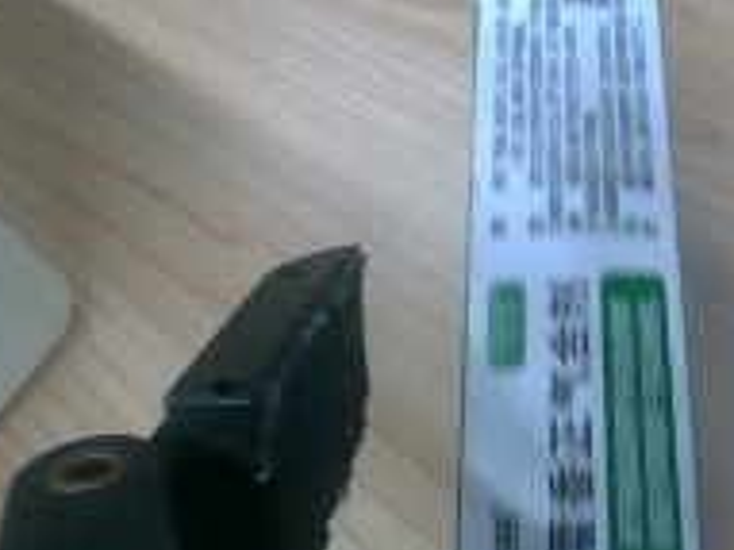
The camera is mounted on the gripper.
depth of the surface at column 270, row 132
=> 23.5 cm
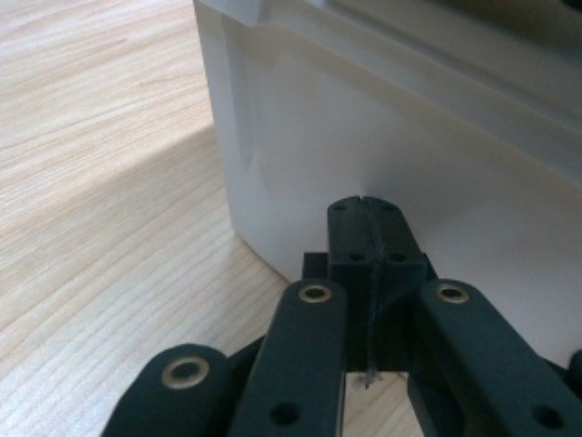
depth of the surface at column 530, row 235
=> 7.6 cm
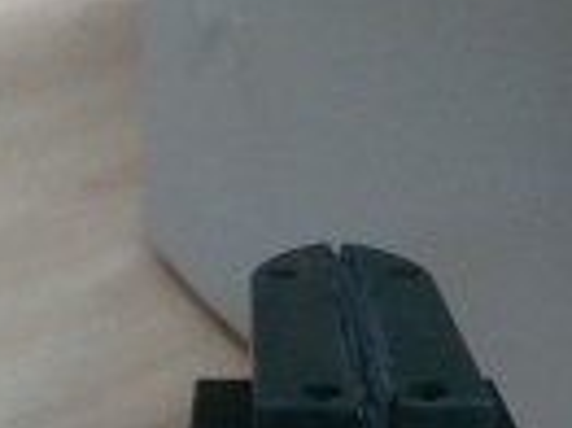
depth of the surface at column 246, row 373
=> 17.8 cm
